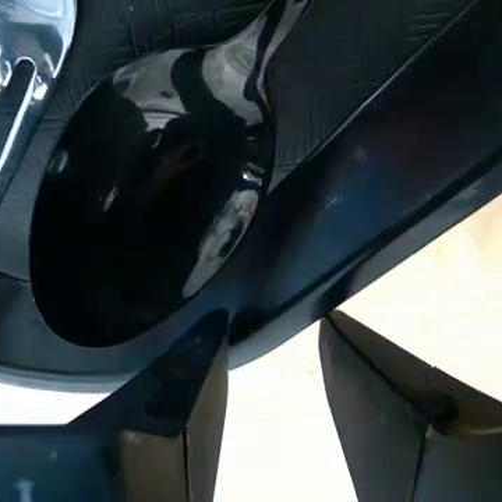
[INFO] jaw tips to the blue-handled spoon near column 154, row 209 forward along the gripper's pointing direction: 0.5 inches
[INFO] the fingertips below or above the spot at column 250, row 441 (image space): above
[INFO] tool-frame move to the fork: left 1.9 inches, up 2.6 inches and back 0.2 inches
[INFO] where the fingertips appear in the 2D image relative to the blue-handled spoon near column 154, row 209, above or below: below
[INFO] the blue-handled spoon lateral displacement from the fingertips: left 1.2 inches
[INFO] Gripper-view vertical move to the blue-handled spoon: up
